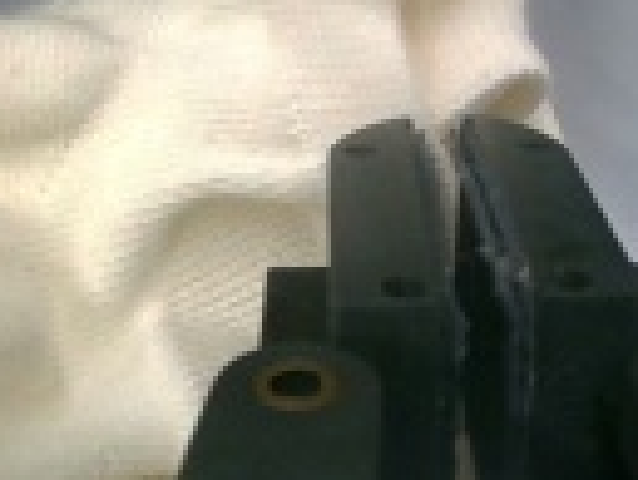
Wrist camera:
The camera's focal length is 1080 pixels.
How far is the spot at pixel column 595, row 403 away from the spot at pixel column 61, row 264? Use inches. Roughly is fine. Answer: 2 in.
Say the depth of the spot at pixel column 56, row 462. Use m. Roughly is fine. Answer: 0.10 m.
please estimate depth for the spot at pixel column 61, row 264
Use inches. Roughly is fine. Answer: 4 in.
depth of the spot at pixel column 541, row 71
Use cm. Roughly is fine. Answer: 10 cm.
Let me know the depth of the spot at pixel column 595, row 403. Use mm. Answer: 71 mm.
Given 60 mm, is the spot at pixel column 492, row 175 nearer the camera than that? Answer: No.
